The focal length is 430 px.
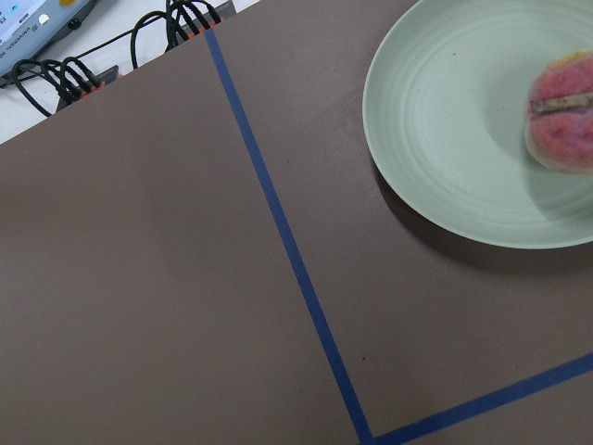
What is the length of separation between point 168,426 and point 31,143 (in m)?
0.327

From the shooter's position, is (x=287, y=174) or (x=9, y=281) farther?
(x=9, y=281)

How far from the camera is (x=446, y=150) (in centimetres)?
33.9

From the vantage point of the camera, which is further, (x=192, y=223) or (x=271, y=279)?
(x=192, y=223)

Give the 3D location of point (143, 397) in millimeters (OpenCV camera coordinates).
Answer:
(-129, 148, 358)

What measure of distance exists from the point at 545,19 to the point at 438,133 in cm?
12.5

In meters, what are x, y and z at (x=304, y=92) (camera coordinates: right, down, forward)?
(0.007, -0.117, 0.389)

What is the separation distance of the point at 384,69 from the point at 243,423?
0.995 feet

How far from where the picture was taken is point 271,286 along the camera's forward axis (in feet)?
1.159

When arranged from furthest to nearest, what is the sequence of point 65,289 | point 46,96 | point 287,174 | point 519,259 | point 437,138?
point 46,96, point 65,289, point 287,174, point 437,138, point 519,259

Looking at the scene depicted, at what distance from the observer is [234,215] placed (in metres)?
0.377

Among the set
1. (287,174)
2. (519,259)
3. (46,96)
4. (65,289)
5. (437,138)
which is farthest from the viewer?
(46,96)

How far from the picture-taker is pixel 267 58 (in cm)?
40.8

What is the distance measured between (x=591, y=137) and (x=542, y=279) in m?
0.104

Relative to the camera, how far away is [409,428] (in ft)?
0.996

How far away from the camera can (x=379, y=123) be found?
34.4cm

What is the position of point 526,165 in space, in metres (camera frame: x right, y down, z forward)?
(0.173, -0.042, 0.321)

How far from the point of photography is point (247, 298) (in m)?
0.356

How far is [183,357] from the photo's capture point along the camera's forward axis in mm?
357

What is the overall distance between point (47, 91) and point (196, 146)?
342mm

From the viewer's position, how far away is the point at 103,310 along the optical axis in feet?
1.270

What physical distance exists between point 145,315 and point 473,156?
30.4 centimetres

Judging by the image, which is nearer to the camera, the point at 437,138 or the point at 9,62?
the point at 437,138
